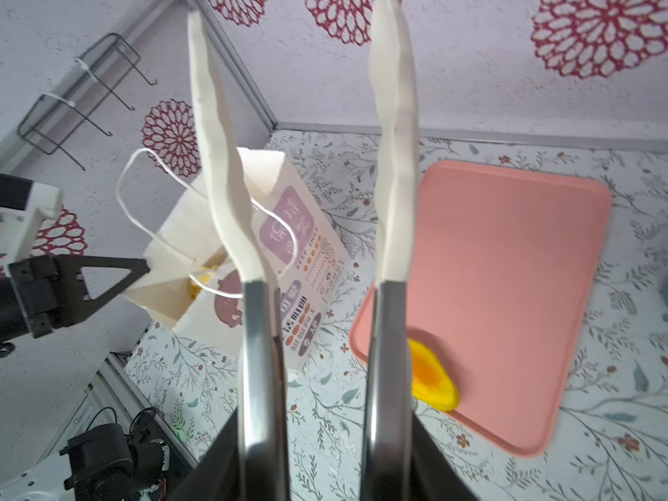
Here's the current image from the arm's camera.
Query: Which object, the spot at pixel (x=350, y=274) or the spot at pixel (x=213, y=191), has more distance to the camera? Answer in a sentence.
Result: For the spot at pixel (x=350, y=274) versus the spot at pixel (x=213, y=191), the deeper object is the spot at pixel (x=350, y=274).
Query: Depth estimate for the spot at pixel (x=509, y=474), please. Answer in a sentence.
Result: From the lens, the spot at pixel (x=509, y=474) is about 33.5 cm away.
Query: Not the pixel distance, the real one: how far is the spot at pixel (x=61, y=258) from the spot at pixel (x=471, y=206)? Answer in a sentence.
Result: The direct distance between the spot at pixel (x=61, y=258) and the spot at pixel (x=471, y=206) works out to 55.6 cm.
